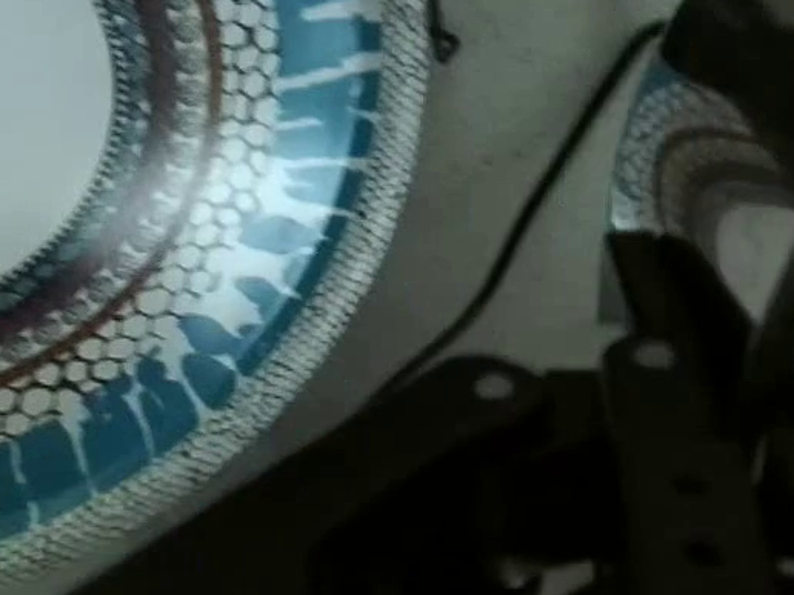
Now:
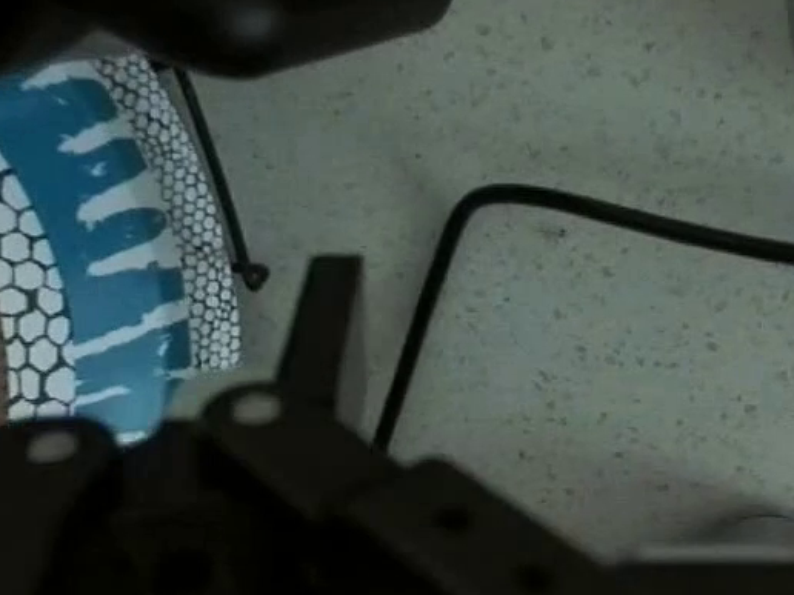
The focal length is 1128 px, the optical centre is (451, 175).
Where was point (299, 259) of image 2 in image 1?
[489, 35]
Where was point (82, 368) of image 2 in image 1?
[285, 99]
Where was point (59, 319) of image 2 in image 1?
[271, 54]
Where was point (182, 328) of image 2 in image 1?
[374, 76]
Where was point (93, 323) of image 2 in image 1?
[299, 62]
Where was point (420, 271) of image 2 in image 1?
[596, 75]
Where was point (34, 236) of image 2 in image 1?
out of view
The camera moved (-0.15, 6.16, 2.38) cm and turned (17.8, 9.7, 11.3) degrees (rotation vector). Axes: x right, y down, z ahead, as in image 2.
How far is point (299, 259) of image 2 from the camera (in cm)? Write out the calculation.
Match in image 1: (489, 35)
Lens distortion: small
Without the rotation = (489, 35) rotated by (-17.8, -9.7, -11.3) degrees = (303, 402)
Parallax in y = 402 - 259 = 143 px
Pixels from centre = 402 - 175 = 227 px
Depth = (focal length · move down - pixels from centre · move ahead) / parallax = (1128 · 6.16 - 227 · 2.38) / 143 = (6948.48 - 540.26) / 143 = 6408.22 / 143 = 44.8 cm
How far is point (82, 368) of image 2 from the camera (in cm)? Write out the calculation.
Match in image 1: (285, 99)
Lens distortion: small
Without the rotation = (285, 99) rotated by (-17.8, -9.7, -11.3) degrees = (97, 515)
Parallax in y = 515 - 368 = 147 px
Pixels from centre = 515 - 175 = 340 px
Depth = (focal length · move down - pixels from centre · move ahead) / parallax = (1128 · 6.16 - 340 · 2.38) / 147 = (6948.48 - 809.2) / 147 = 6139.28 / 147 = 41.8 cm
